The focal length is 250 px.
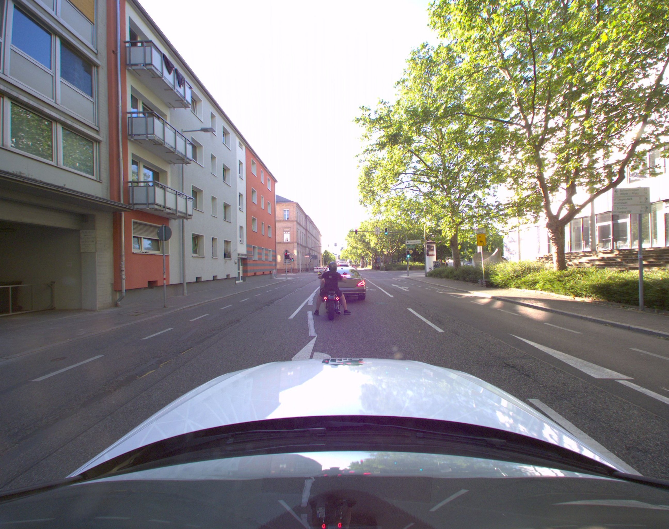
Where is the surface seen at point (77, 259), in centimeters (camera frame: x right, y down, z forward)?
(-946, -11, 906)

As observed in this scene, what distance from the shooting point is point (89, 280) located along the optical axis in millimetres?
8870

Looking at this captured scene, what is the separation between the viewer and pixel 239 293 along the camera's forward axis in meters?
14.9

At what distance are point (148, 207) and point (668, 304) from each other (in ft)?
56.5

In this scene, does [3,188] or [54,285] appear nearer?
[3,188]

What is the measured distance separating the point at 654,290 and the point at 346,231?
69.3 m

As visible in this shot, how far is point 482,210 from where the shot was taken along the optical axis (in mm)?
21127

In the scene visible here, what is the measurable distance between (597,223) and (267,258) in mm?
31200

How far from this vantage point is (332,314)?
7.00 metres

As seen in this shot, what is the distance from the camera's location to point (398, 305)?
9.21 m

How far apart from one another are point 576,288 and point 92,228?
1784cm

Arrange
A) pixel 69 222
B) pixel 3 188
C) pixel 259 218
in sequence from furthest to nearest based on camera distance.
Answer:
pixel 259 218 → pixel 69 222 → pixel 3 188

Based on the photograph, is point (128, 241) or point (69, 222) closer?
point (69, 222)

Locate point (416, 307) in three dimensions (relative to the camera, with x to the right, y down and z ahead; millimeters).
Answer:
(2678, 1522, 8706)

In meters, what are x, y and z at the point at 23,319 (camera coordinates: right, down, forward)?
(-9.10, 1.62, 7.22)

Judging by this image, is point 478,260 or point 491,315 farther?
point 478,260

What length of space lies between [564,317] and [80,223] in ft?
52.6

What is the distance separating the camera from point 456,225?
2073 cm

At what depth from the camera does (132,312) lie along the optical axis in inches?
345

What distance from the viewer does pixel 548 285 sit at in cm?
1072

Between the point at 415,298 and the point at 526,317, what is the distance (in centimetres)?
420

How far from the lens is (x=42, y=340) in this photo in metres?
5.67

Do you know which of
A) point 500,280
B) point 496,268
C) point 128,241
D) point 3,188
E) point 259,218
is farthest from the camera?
point 259,218
